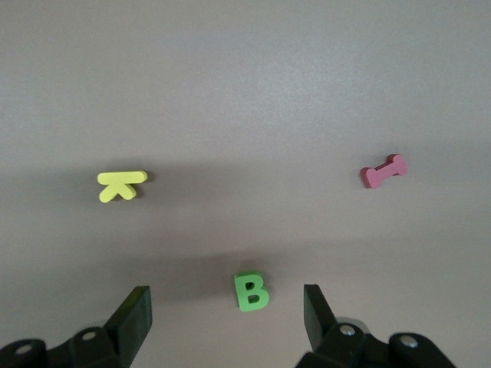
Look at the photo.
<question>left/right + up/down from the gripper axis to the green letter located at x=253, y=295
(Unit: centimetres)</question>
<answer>The gripper should go 1.7 centimetres to the right and 3.9 centimetres down.</answer>
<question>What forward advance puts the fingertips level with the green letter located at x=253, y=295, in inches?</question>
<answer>2.9 inches from the fingertips.</answer>
